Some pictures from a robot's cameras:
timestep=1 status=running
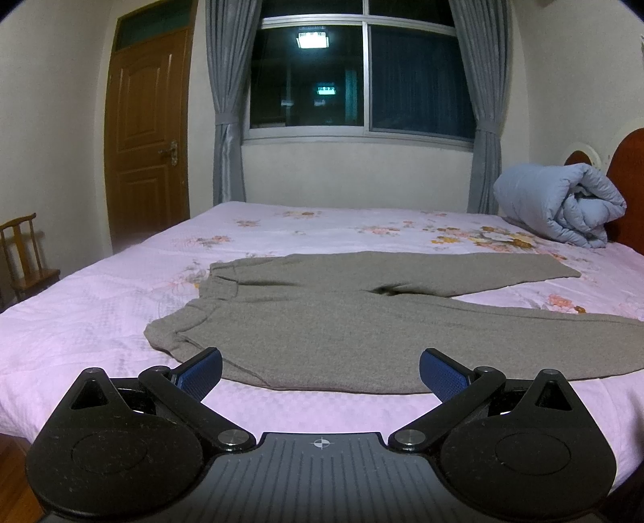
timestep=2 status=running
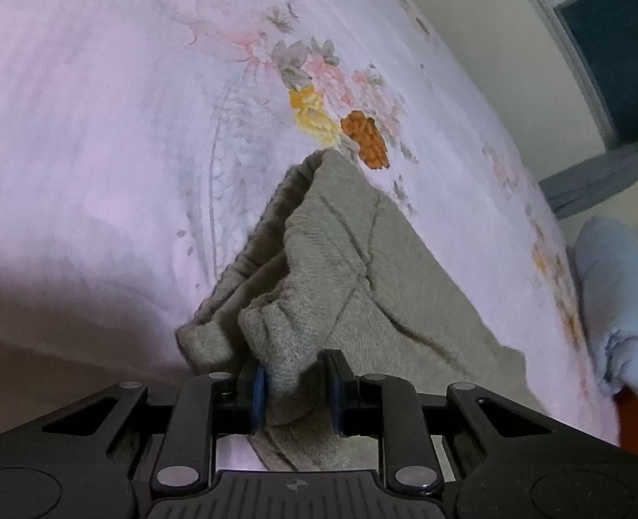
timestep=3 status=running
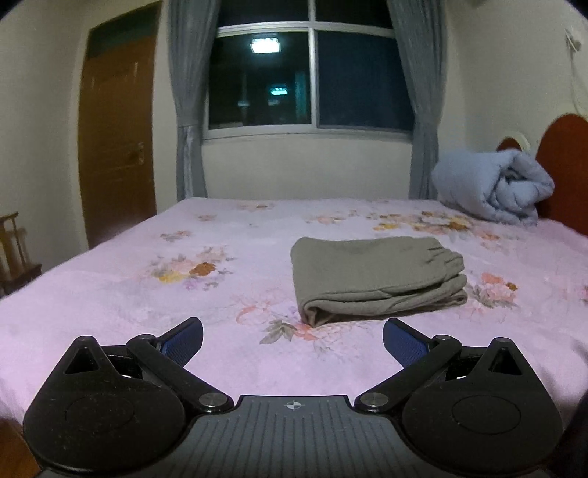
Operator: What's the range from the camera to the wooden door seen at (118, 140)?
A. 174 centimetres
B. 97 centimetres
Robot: A.
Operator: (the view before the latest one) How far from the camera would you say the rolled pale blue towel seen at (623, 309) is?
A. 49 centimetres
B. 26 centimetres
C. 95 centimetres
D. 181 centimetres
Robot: C.
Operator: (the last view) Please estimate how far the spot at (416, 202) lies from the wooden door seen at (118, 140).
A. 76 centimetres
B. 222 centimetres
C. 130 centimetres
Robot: B.
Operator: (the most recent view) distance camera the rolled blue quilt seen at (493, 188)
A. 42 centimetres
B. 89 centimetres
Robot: B.
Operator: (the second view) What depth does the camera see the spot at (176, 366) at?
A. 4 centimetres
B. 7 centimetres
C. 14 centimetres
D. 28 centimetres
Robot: C.
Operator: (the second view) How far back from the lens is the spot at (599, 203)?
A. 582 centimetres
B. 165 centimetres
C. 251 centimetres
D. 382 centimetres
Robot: B.
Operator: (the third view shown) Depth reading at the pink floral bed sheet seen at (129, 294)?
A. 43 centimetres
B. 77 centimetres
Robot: A.
